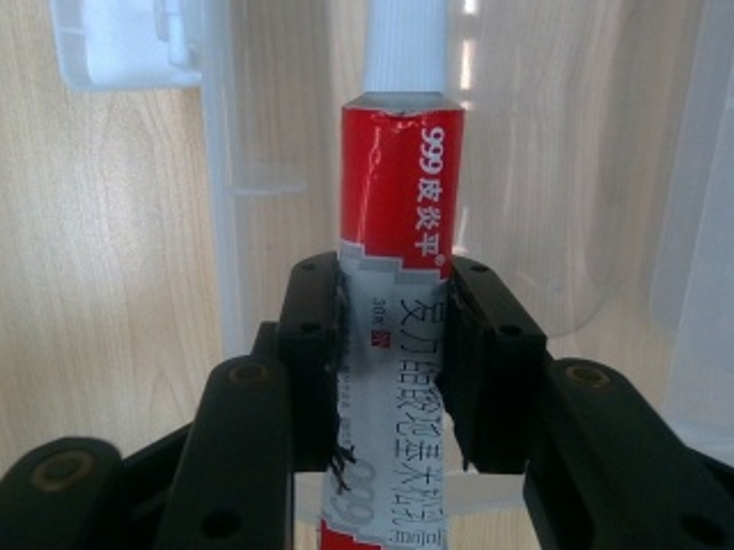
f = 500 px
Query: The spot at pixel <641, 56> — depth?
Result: 23.0 cm
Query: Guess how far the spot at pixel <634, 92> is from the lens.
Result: 23.5 cm
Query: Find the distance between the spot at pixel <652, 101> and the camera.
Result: 23.8 cm
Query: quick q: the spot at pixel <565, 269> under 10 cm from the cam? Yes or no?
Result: no
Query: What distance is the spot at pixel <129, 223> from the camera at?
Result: 20.9 cm
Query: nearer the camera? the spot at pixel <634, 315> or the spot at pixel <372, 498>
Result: the spot at pixel <372, 498>
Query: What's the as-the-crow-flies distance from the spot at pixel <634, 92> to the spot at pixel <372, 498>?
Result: 22.4 cm
